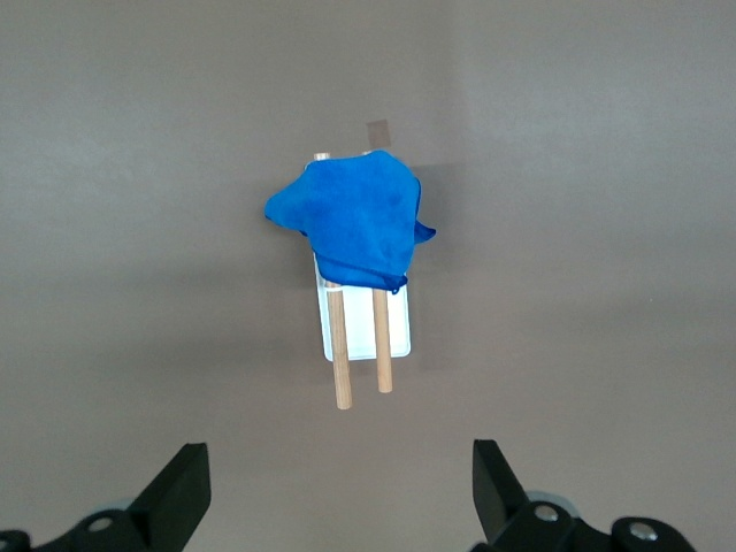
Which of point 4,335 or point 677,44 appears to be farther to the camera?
point 4,335

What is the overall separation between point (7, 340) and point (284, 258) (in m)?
0.364

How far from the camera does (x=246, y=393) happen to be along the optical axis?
563mm

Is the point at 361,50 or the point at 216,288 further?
the point at 216,288

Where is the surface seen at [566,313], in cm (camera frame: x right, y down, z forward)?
(23.8, 3.9, 54.1)

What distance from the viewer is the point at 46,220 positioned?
20.50 inches

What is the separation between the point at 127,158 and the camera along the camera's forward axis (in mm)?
507

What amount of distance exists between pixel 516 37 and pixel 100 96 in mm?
465

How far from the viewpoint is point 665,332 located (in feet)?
1.792

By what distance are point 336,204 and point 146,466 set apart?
0.458 metres

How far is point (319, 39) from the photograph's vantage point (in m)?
0.483

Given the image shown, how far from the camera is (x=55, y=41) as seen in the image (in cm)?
48.3

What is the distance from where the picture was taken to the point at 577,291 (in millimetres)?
536

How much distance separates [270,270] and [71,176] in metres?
0.252

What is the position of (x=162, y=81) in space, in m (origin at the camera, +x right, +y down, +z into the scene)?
(-0.232, -0.222, 0.491)

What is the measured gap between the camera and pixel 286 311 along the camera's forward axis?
542mm

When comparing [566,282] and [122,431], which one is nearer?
[566,282]
